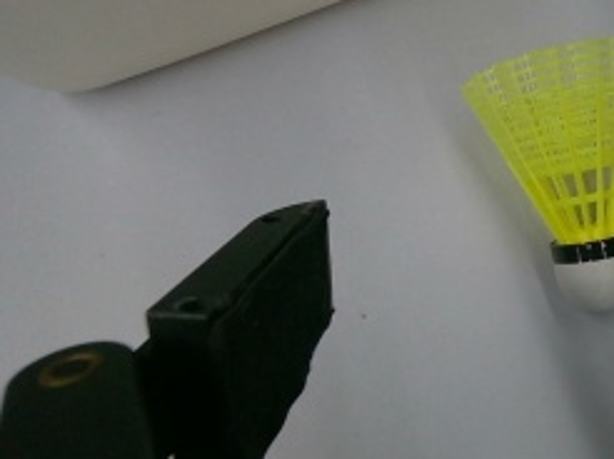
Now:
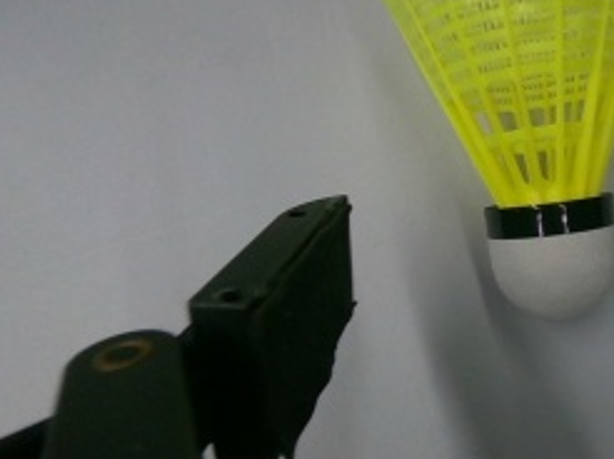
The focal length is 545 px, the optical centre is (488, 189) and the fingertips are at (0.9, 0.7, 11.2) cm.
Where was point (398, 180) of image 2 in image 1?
[481, 228]
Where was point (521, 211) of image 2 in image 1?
[577, 248]
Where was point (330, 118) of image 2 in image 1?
[429, 186]
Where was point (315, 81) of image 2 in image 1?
[415, 160]
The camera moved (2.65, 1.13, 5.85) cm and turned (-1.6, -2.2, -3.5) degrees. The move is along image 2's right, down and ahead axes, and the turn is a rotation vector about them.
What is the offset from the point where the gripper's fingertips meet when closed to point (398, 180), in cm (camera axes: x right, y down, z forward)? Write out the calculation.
Match in image 1: (481, 228)
Lens distortion: small
With the camera's turn undone = (481, 228) rotated by (1.6, 2.2, 3.5) degrees = (500, 213)
Parallax in x = 500 - 398 = 102 px
Pixels from centre = 500 - 488 = 12 px
Depth = (focal length * move right - pixels from centre * move ahead) / parallax = (545 * 2.65 - 12 * 5.85) / 102 = (1444.25 - 70.2) / 102 = 1374.05 / 102 = 13.5 cm
Right of the camera = (x - centre x) * depth / focal length = (398 - 488) * 13.5 / 545 = -2.2 cm
Down from the camera = (y - centre y) * depth / focal length = (180 - 189) * 13.5 / 545 = -0.2 cm
Offset = (right, down, depth) - fingertips = (-2.2, -0.2, 13.5) - (0.9, 0.7, 11.2) = (-3.1, -0.9, 2.3) cm
Between the fingers? no
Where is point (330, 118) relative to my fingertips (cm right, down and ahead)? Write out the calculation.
Match in image 1: (429, 186)
Lens distortion: small
With the camera's turn undone = (429, 186) rotated by (1.6, 2.2, 3.5) degrees = (451, 168)
Parallax in x = 451 - 330 = 121 px
Pixels from centre = 451 - 488 = -37 px
Depth = (focal length * move right - pixels from centre * move ahead) / parallax = (545 * 2.65 - (-37) * 5.85) / 121 = (1444.25 - (-216.45)) / 121 = 1660.7 / 121 = 13.7 cm
Right of the camera = (x - centre x) * depth / focal length = (330 - 488) * 13.7 / 545 = -4.0 cm
Down from the camera = (y - centre y) * depth / focal length = (118 - 189) * 13.7 / 545 = -1.8 cm
Offset = (right, down, depth) - fingertips = (-4.0, -1.8, 13.7) - (0.9, 0.7, 11.2) = (-4.9, -2.5, 2.5) cm
Between the fingers? no
